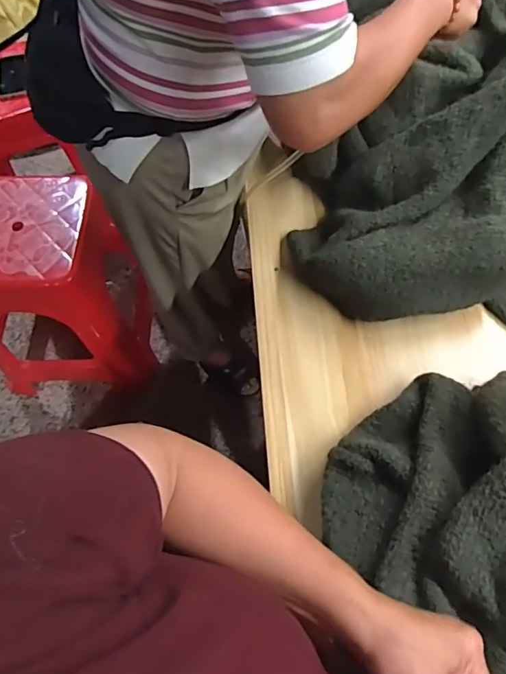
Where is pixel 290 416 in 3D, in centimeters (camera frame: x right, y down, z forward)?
(4.9, 10.1, 63.5)

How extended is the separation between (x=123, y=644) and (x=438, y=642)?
22.0 centimetres

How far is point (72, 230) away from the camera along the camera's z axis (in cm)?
108.6

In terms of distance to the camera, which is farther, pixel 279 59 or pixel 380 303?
pixel 380 303

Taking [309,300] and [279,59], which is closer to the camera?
[279,59]

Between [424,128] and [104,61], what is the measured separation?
41.2 cm

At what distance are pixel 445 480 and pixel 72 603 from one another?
389mm

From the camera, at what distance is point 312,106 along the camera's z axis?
1.410 feet

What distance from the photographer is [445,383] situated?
1.940 feet

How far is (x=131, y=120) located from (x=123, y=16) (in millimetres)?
120

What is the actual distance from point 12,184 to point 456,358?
1038 millimetres

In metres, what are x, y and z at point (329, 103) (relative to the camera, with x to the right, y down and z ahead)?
(0.070, -0.215, 0.434)

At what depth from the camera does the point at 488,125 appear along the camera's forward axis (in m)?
0.603

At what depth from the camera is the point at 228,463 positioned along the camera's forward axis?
389 mm

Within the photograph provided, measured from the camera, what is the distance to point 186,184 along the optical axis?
2.182ft

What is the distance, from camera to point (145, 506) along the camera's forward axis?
0.293 m

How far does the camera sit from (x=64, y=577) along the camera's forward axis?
209 millimetres

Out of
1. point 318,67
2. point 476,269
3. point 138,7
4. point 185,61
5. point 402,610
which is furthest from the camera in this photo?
point 476,269

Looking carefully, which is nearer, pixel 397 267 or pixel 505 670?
pixel 505 670

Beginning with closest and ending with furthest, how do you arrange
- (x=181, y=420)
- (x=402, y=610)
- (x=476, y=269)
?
1. (x=402, y=610)
2. (x=476, y=269)
3. (x=181, y=420)

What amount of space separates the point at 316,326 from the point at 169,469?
37.9cm

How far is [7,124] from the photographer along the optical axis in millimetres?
1295

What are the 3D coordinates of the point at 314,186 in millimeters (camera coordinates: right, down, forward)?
(101, -250, 790)
